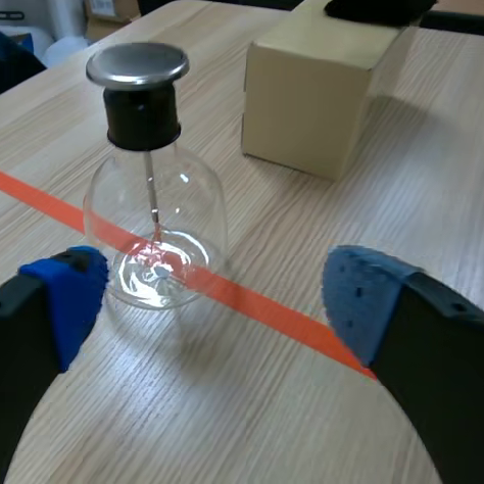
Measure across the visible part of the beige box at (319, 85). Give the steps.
Actual size ~ 10.2 cm
Opposite edges: (247, 55), (367, 106)
Size in the image = sqrt((367 - 247)**2 + (106 - 55)**2) = 130 px
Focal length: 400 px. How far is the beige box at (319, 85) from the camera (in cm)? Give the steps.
Distance from the camera = focal length * actual size / size in the image = 400 * 10.2 / 130 = 31.4 cm
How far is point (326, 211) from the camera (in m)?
0.330
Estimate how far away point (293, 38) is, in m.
0.317
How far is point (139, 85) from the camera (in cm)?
17.6
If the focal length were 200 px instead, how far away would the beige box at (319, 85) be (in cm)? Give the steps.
Distance from the camera = focal length * actual size / size in the image = 200 * 10.2 / 130 = 15.7 cm
